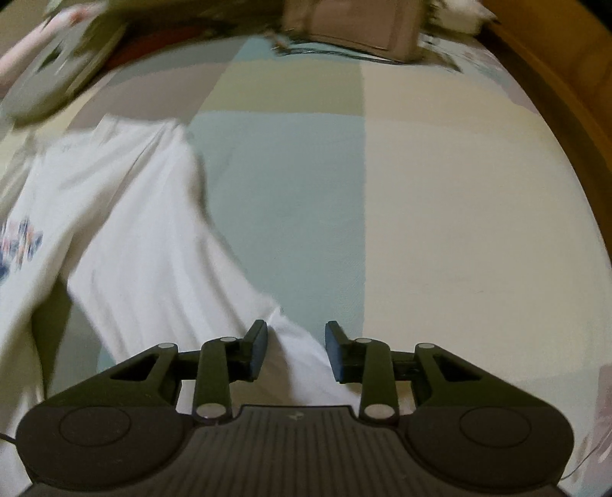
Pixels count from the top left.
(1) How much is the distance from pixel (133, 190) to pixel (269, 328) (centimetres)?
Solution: roughly 16.5 centimetres
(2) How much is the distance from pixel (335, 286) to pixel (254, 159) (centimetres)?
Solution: roughly 12.3 centimetres
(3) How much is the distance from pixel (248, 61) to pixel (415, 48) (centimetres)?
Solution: roughly 22.5 centimetres
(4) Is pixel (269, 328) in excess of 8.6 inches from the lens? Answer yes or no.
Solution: no
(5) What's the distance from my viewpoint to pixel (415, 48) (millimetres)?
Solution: roughly 279 millimetres
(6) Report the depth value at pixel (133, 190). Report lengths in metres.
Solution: roughly 0.208 metres
